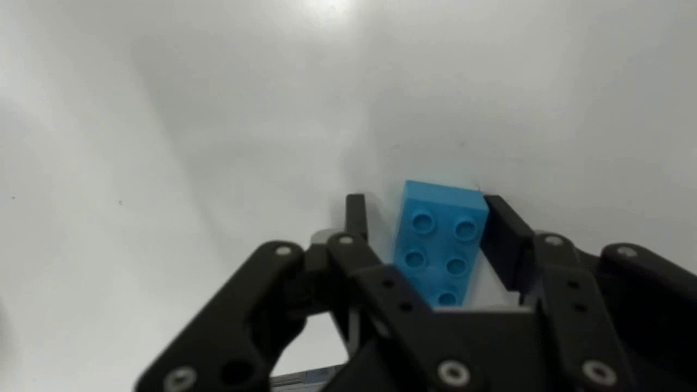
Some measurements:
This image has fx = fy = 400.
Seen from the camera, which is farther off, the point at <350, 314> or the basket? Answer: I don't see the basket anywhere in the frame.
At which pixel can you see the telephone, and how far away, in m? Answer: No telephone in view, so I can't say.
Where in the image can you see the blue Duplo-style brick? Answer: <435, 245>
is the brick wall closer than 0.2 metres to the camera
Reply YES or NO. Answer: I can't spot any brick wall.
